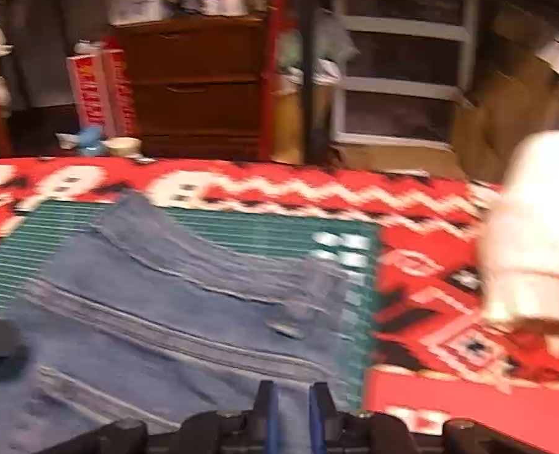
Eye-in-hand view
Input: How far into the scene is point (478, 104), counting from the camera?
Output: 126.7 centimetres
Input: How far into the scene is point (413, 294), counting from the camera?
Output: 26.8 centimetres
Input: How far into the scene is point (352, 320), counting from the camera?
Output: 24.8 centimetres
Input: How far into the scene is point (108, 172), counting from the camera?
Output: 42.7 centimetres
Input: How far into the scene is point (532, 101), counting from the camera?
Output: 109.8 centimetres
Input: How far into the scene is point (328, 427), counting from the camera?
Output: 9.3 centimetres
